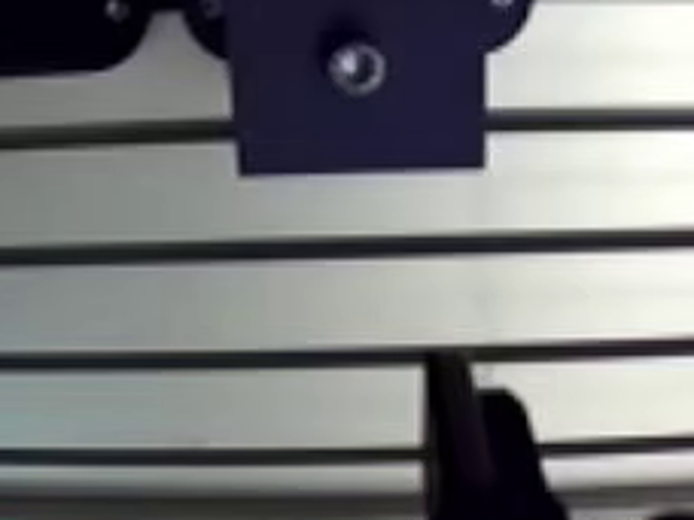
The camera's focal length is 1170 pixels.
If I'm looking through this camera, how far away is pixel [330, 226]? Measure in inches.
Somewhere near 17.3 in.
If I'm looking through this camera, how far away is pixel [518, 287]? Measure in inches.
Somewhere near 17.7 in.
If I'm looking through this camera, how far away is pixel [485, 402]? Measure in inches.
Somewhere near 5.9 in.
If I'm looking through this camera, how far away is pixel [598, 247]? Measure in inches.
Somewhere near 17.4 in.
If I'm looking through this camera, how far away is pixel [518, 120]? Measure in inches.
Somewhere near 16.6 in.
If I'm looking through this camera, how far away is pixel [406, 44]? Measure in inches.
Somewhere near 13.0 in.
